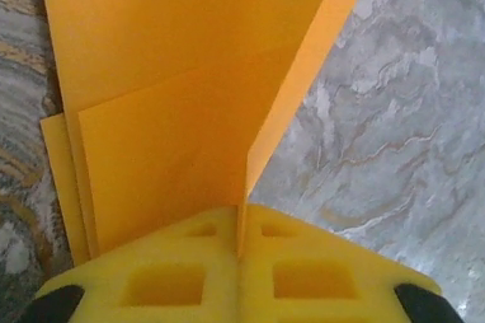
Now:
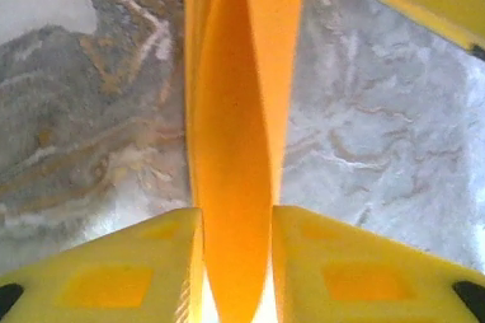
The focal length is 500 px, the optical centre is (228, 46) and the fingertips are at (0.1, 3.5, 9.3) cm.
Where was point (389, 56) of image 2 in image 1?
[378, 84]
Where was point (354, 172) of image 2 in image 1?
[369, 233]
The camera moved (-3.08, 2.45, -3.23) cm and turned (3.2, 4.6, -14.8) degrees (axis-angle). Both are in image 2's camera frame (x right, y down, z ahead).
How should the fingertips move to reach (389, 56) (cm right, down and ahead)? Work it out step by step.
In image 1: (378, 84)
Lens distortion: small
Corrected for the turn = (378, 84) rotated by (-3.2, -4.6, 14.8) degrees = (319, 143)
Shift in y = 143 - 56 = 87 px
Pixels from centre = 143 - 46 = 97 px
Depth = (focal length * move down - pixels from centre * move ahead) / shift = (500 * 2.45 - 97 * (-3.23)) / 87 = (1225 - (-313.31)) / 87 = 1538.31 / 87 = 17.7 cm
Right of the camera = (x - centre x) * depth / focal length = (389 - 228) * 17.7 / 500 = 5.7 cm
Down from the camera = (y - centre y) * depth / focal length = (56 - 46) * 17.7 / 500 = 0.4 cm
Offset = (right, down, depth) - fingertips = (5.7, 0.4, 17.7) - (0.1, 3.5, 9.3) = (5.6, -3.1, 8.4) cm
Would the fingertips close on that exact spot? no
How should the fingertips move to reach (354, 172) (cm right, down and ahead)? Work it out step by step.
In image 1: (369, 233)
Lens distortion: small
Corrected for the turn = (369, 233) rotated by (-3.2, -4.6, 14.8) degrees = (274, 287)
Shift in y = 287 - 172 = 115 px
Pixels from centre = 287 - 46 = 241 px
Depth = (focal length * move down - pixels from centre * move ahead) / shift = (500 * 2.45 - 241 * (-3.23)) / 115 = (1225 - (-778.43)) / 115 = 2003.43 / 115 = 17.4 cm
Right of the camera = (x - centre x) * depth / focal length = (354 - 228) * 17.4 / 500 = 4.4 cm
Down from the camera = (y - centre y) * depth / focal length = (172 - 46) * 17.4 / 500 = 4.4 cm
Offset = (right, down, depth) - fingertips = (4.4, 4.4, 17.4) - (0.1, 3.5, 9.3) = (4.3, 0.9, 8.1) cm
Would the fingertips close on that exact spot? no
